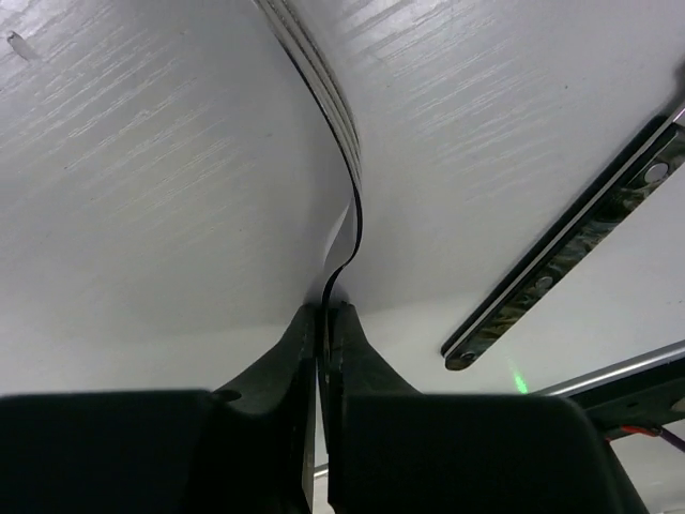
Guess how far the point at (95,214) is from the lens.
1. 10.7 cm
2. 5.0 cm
1
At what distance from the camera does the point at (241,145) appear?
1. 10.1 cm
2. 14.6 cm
1
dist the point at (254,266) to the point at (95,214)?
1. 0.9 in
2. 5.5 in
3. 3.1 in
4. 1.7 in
4
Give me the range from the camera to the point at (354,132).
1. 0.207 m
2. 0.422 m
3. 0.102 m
3
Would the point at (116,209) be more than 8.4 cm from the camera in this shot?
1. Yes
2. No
1
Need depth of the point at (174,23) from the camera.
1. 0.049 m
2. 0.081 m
2
